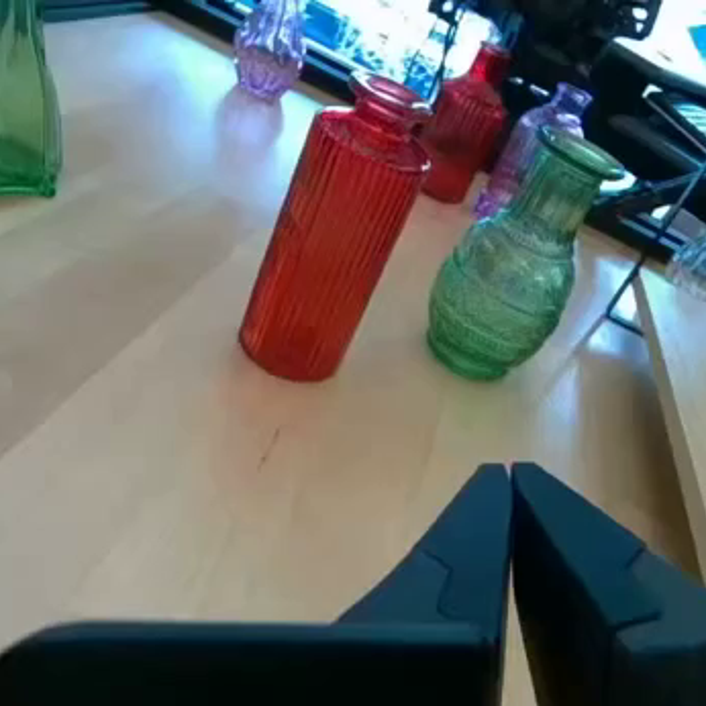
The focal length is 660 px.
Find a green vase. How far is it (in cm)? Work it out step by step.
Location: (502, 286)
Edge pixels: (449, 366), (603, 152)
Size in pixels = sqrt((603 - 449)**2 + (366 - 152)**2) = 264 px
True size ~ 13.7 cm
Depth = focal length * true size / size in pixels = 660 * 13.7 / 264 = 34.2 cm
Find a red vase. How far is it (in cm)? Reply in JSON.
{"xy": [362, 170], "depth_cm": 25.8}
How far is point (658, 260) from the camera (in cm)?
72.5
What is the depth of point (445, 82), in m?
0.56
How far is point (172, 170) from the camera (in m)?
0.41
